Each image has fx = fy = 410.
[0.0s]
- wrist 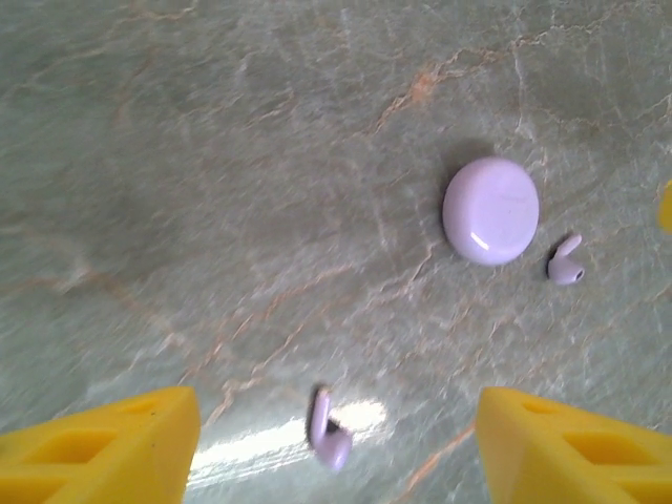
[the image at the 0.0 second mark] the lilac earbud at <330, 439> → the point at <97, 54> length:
162 mm
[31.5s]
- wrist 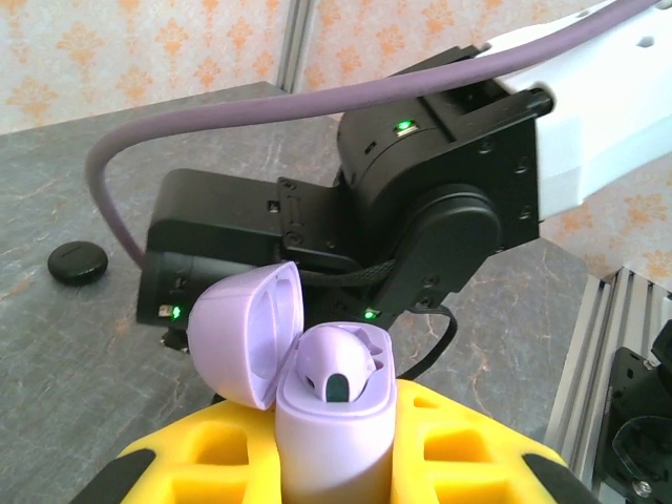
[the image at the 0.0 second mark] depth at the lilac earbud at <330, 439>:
167 mm
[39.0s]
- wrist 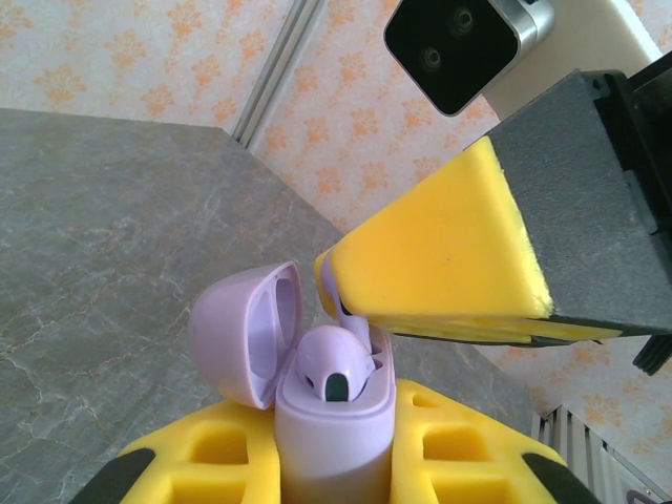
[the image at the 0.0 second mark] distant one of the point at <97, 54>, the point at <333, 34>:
the point at <333, 34>
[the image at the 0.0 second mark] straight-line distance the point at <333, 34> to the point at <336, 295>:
106 mm
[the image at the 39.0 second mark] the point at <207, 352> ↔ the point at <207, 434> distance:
14 mm
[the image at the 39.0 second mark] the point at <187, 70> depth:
636 mm
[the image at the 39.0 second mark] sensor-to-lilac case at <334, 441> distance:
60 mm
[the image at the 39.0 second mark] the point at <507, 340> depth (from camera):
115 mm
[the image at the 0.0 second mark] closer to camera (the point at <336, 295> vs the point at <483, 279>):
the point at <336, 295>
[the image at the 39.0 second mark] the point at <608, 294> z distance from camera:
76 mm
